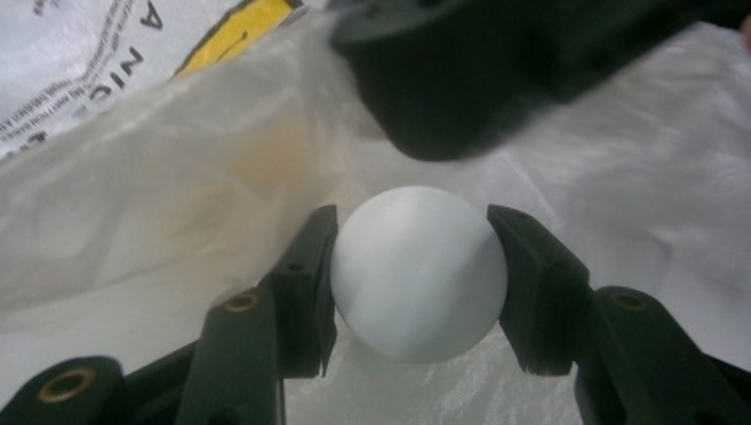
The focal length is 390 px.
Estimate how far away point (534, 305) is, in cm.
7.2
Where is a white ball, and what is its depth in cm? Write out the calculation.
Position in the image: (418, 261)
Edge pixels: (332, 274), (505, 274)
Apparent size = 505 − 332 = 173 px
Actual size ≈ 3.5 cm
Distance = focal length × actual size ÷ apparent size = 390 × 3.5 ÷ 173 = 7.9 cm
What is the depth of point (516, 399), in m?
0.153
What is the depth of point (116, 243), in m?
0.154
